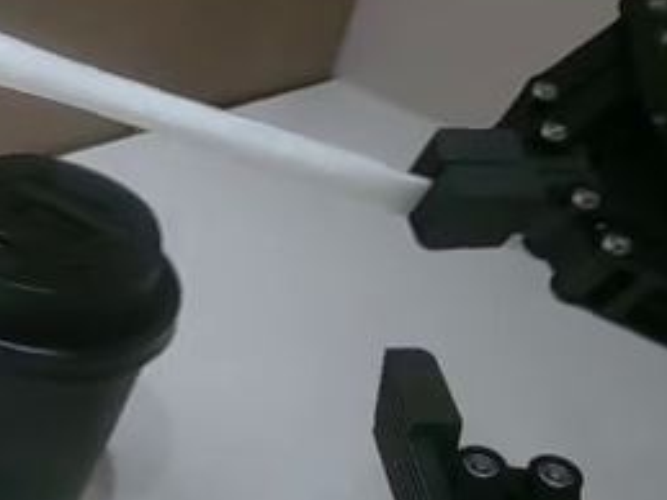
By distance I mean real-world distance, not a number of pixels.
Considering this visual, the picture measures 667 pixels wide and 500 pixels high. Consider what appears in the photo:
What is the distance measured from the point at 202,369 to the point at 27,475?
0.459 ft

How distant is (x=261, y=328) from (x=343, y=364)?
3.8 centimetres

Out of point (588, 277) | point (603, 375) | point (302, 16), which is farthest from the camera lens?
point (302, 16)

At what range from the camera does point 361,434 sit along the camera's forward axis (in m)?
0.41

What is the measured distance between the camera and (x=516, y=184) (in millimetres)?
203

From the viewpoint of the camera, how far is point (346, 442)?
404mm

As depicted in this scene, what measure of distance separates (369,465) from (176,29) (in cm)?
29.3

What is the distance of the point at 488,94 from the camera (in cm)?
80.4

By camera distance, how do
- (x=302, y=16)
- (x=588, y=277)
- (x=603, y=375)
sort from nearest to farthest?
(x=588, y=277) → (x=603, y=375) → (x=302, y=16)

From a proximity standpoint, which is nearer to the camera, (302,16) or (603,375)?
(603,375)

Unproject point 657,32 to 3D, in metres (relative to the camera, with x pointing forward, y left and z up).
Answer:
(0.217, -0.064, 0.044)

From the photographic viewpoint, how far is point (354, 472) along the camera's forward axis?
1.279 ft

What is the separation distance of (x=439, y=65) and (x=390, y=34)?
0.151 ft

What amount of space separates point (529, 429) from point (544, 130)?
28.3 cm

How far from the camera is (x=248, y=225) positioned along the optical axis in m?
0.54

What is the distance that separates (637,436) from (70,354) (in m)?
0.33

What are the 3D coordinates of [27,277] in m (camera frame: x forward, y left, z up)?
(0.248, 0.077, -0.007)

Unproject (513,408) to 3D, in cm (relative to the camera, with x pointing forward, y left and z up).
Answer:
(47.7, -7.7, -6.9)

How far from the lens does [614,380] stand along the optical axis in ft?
1.77

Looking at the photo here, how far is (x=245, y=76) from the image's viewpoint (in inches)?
26.51

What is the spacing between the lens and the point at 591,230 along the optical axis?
0.655 ft
